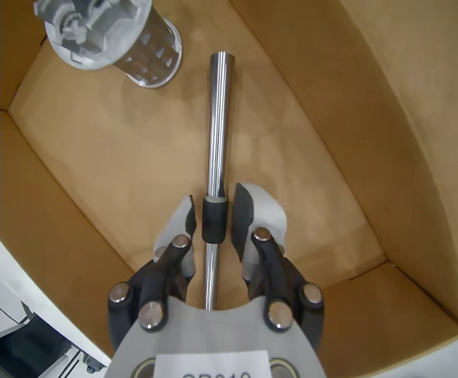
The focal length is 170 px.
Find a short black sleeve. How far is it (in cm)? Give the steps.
Position in the image: (213, 219)
Opposite edges: (202, 219), (226, 220)
Span in the image = sqrt((226 - 202)^2 + (220 - 219)^2) = 24 px
Real span: about 1.8 cm
Distance from the camera = focal length * real span / span in the image = 170 * 1.8 / 24 = 12.8 cm
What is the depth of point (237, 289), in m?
0.176
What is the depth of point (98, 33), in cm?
6.4
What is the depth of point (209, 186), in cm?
12.2
